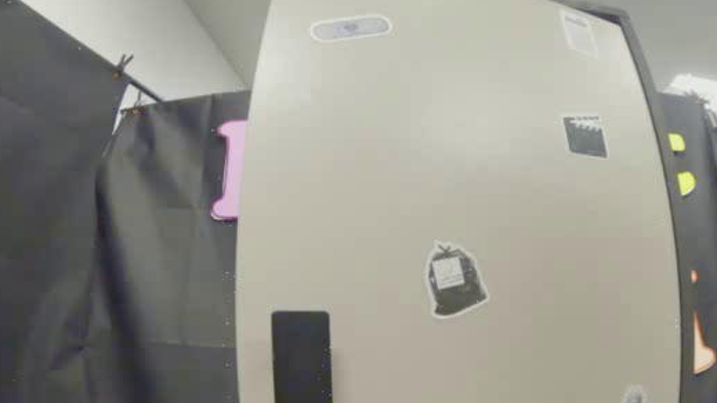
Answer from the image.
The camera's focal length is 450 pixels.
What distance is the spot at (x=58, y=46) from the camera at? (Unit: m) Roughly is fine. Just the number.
1.0
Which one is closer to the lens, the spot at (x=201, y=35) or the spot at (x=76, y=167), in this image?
spot at (x=76, y=167)
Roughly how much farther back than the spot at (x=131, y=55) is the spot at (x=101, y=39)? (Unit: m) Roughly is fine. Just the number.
0.3
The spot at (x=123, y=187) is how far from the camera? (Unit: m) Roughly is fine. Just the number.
1.1
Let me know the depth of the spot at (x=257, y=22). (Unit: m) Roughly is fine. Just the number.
2.7
